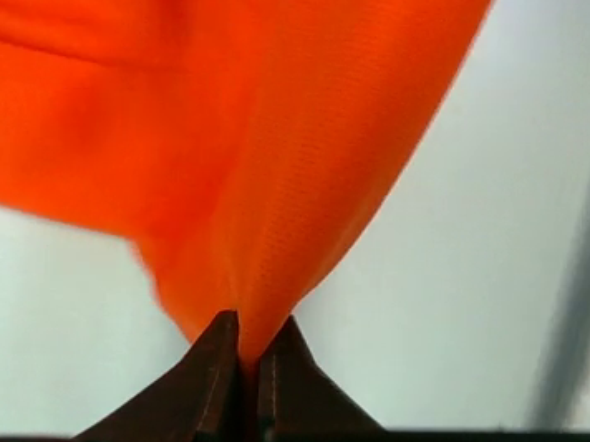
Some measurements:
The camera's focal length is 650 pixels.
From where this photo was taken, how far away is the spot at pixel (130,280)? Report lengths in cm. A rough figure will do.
Around 30 cm.
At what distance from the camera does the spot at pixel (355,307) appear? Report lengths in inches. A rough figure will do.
Estimated at 13 in.
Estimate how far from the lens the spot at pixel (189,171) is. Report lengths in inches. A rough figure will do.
The camera is 11 in from the spot at pixel (189,171).
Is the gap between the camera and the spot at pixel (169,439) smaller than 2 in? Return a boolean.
False
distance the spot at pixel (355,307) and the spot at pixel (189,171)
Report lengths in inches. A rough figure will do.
Best guess: 4 in.
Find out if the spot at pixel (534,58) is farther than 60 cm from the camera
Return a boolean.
False
